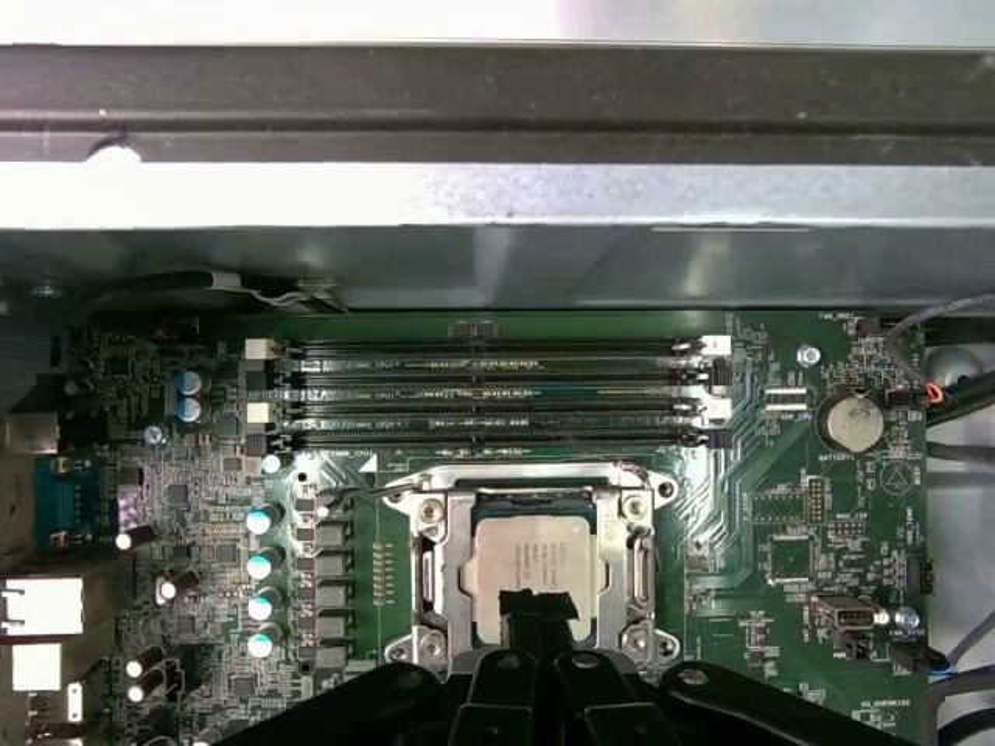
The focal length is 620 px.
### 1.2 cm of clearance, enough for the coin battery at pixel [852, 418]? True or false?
false

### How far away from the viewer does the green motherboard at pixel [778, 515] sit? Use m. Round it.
Estimated at 0.22 m.

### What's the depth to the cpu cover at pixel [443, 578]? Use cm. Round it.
Roughly 20 cm from the viewpoint.

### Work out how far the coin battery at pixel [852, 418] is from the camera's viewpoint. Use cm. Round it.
About 21 cm.

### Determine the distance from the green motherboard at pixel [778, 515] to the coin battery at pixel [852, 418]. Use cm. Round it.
Approximately 4 cm.

